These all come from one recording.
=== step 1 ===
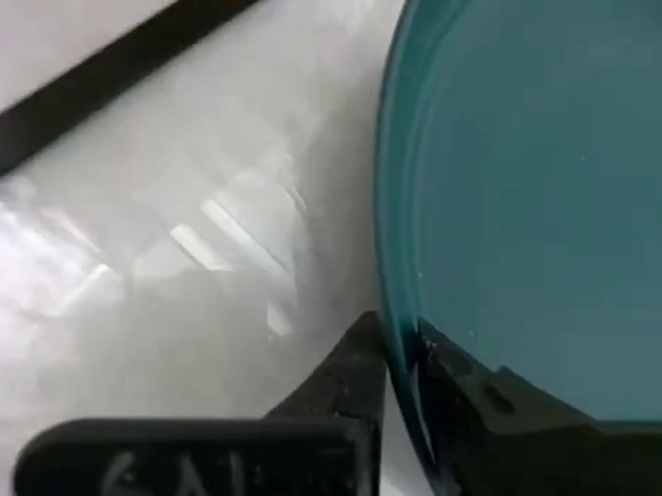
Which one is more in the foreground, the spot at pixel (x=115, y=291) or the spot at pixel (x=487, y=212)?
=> The spot at pixel (x=115, y=291)
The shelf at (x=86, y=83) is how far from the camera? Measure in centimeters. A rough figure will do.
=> 11 centimeters
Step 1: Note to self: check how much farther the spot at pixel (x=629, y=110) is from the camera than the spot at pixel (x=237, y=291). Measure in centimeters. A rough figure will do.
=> 3 centimeters
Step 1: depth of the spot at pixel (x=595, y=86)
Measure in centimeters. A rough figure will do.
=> 14 centimeters
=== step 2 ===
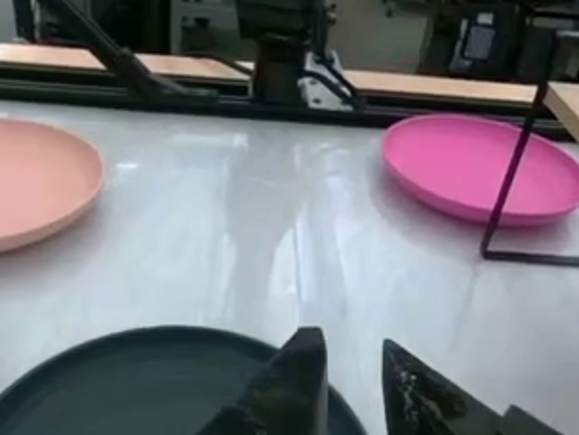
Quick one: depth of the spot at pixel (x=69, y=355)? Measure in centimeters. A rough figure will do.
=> 33 centimeters
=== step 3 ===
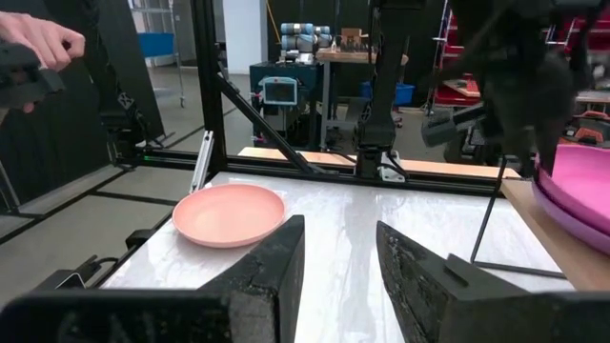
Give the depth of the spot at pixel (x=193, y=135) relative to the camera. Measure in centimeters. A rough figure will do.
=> 333 centimeters
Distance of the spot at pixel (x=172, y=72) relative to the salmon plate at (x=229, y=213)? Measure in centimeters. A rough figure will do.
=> 467 centimeters
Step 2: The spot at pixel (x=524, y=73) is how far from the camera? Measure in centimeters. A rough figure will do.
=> 276 centimeters
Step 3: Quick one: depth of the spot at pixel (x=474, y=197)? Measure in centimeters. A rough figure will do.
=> 65 centimeters
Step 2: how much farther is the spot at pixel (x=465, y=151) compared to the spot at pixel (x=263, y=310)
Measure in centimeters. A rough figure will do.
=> 23 centimeters
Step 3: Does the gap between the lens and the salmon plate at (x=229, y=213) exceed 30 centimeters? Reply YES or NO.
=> YES
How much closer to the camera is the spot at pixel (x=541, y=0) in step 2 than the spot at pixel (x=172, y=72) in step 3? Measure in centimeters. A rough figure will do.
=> 186 centimeters
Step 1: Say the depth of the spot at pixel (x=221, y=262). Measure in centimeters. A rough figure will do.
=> 11 centimeters
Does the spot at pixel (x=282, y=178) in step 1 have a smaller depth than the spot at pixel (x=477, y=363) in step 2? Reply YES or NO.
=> YES
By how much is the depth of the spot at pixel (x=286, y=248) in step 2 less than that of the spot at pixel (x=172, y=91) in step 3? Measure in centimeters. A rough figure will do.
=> 377 centimeters
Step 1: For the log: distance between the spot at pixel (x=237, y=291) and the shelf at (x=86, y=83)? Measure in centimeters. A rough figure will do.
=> 6 centimeters
